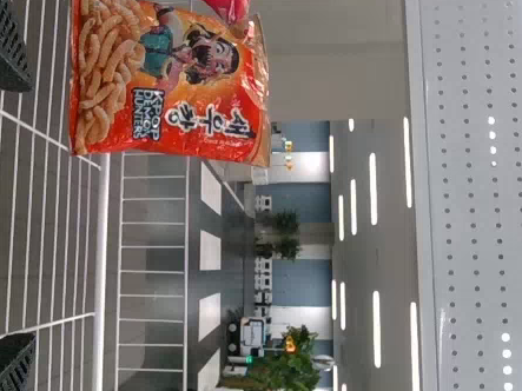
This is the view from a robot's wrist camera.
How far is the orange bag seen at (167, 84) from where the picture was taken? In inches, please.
18.1 in or so.
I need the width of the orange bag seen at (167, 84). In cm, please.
roughly 19.8 cm
